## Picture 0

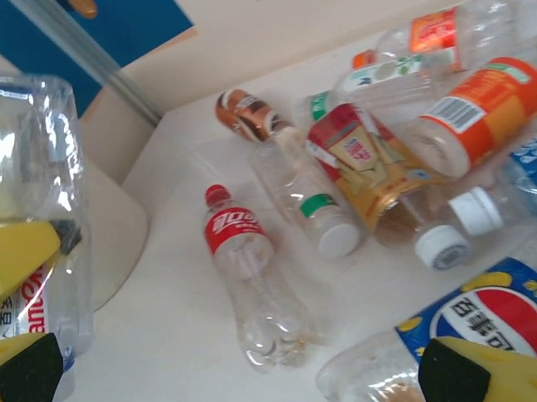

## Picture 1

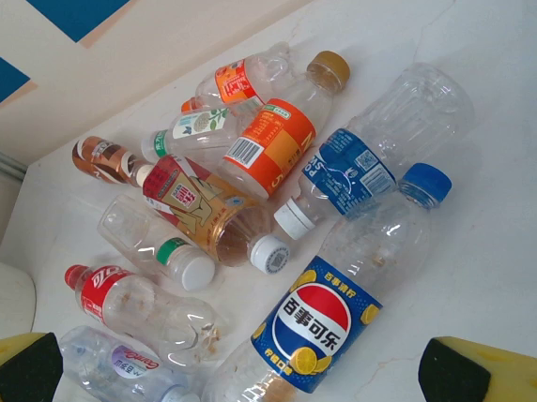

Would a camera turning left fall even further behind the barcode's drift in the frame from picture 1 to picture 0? yes
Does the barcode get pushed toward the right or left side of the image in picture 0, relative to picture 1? right
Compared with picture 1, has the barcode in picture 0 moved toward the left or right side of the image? right
